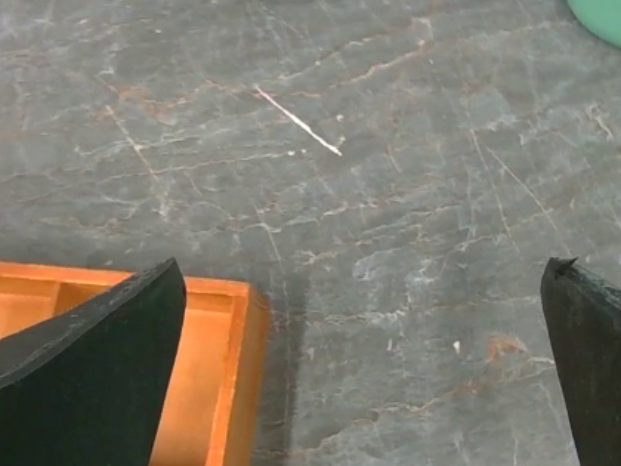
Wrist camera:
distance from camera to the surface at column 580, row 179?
Depth: 333 mm.
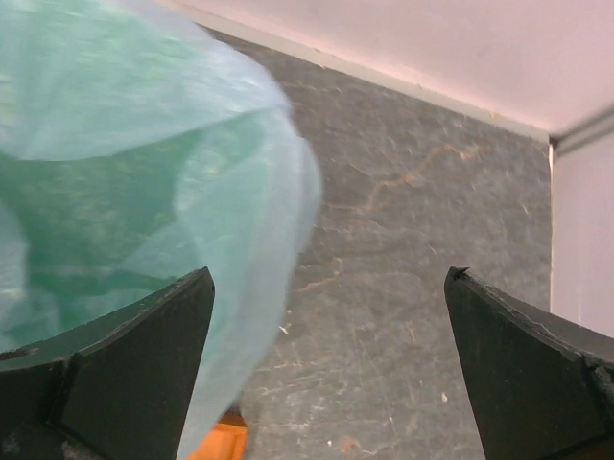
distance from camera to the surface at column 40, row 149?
Depth: 249 mm.
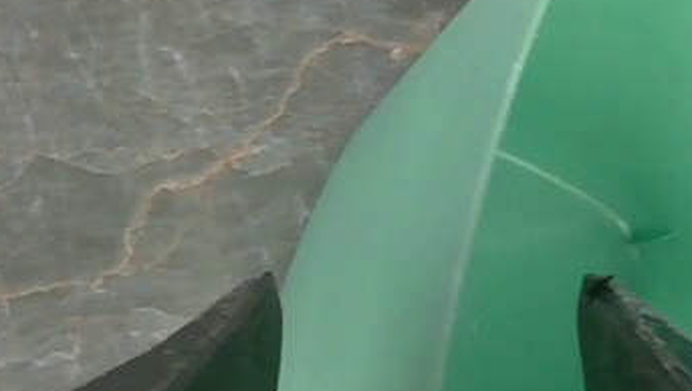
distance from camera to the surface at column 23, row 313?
Depth: 368 mm.
